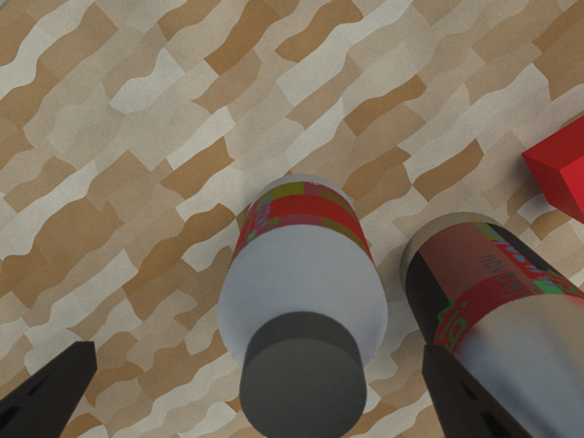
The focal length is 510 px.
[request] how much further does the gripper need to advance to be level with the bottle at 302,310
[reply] 1.3 cm
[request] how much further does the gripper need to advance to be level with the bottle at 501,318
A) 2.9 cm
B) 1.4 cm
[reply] A) 2.9 cm
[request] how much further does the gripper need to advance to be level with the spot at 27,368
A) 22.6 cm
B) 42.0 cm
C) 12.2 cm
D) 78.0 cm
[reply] C) 12.2 cm
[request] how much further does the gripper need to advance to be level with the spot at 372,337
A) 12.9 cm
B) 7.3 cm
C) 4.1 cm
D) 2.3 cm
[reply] D) 2.3 cm
